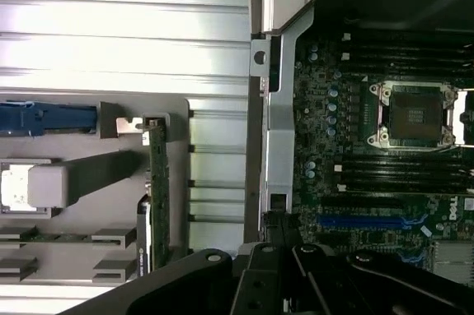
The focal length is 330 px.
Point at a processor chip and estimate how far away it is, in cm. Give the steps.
Position in the image: (416, 113)
Edge pixels: (389, 115), (442, 115)
Apparent size = 442 − 389 = 53 px
Physical size ≈ 5.8 cm
Distance = focal length × physical size / apparent size = 330 × 5.8 / 53 = 36.1 cm
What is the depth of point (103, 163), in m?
0.287
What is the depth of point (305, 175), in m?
0.351
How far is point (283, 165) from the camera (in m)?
0.199
